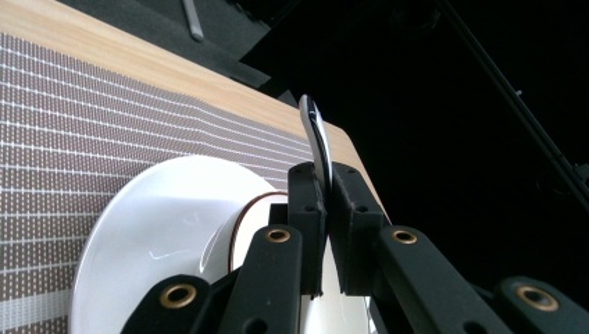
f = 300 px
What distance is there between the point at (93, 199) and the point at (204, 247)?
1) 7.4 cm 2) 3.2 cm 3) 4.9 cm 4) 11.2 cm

1

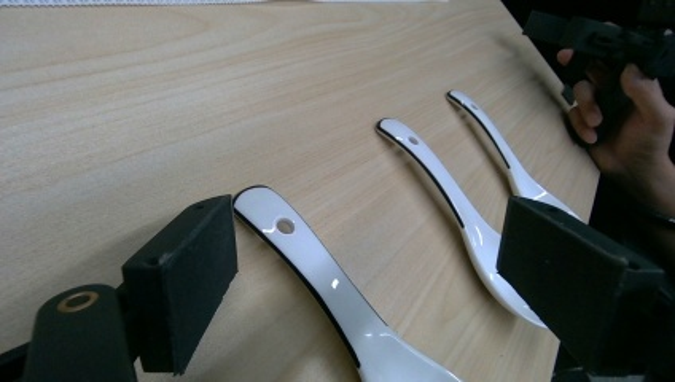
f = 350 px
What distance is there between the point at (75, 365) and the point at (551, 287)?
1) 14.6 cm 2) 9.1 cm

2

